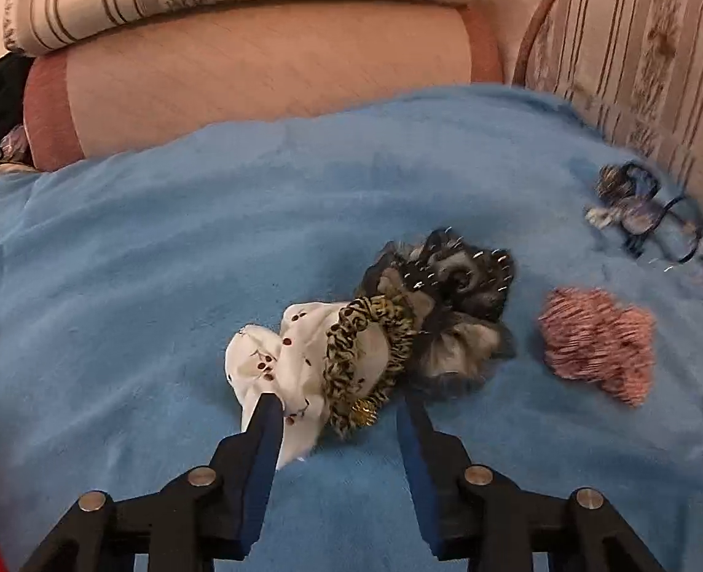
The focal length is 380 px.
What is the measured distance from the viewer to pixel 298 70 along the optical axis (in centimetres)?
46.9

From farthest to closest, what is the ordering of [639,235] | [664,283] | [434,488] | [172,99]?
[172,99], [639,235], [664,283], [434,488]

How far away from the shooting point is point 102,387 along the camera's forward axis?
17.4 cm

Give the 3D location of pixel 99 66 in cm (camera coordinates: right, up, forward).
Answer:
(-33.5, 30.4, 36.2)

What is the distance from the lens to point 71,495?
130 mm

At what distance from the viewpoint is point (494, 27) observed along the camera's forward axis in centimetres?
56.5

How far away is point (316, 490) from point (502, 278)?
148 millimetres

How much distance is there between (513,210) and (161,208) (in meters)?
0.307

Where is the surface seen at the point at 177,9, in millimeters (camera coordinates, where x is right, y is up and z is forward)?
(-226, 374, 365)

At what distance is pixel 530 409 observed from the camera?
180 mm

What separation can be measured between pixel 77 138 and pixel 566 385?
0.605 m

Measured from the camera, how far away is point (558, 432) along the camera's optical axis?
0.556ft

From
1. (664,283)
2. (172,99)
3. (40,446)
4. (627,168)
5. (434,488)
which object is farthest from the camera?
(172,99)

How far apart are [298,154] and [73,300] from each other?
252 mm

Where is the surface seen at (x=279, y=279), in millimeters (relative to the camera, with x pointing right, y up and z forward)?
(-45, 4, 235)

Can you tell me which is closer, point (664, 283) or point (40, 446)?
point (40, 446)

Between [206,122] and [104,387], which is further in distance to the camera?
[206,122]

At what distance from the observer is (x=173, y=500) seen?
6.6cm

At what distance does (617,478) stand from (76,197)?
1.664 ft

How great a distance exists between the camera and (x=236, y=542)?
6.0cm

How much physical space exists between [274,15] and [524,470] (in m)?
0.571

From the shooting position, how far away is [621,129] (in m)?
0.463

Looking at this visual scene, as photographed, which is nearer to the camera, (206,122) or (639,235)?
(639,235)
